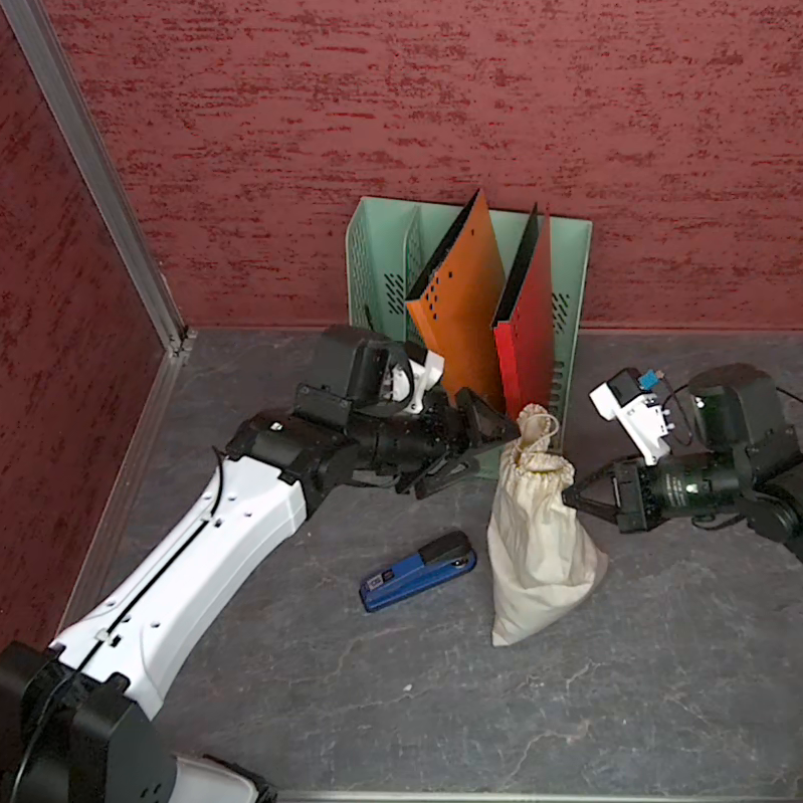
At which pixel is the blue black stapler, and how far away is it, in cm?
(449, 556), 94.0 cm
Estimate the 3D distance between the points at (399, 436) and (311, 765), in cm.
41.9
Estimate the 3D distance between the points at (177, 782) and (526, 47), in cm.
83.5
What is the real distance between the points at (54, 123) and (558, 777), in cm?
101.2
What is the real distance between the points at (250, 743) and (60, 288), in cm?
62.3
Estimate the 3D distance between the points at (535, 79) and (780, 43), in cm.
30.2
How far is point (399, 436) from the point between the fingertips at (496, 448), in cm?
13.5
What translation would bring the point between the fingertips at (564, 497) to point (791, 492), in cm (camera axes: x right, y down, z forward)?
14.9, -2.9, -18.9
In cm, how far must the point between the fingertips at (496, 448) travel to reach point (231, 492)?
30.8
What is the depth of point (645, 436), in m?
0.674
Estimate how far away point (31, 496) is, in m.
0.892
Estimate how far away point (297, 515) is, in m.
0.549
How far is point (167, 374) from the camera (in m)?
1.238
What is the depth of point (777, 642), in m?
0.909
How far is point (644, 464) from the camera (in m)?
0.658
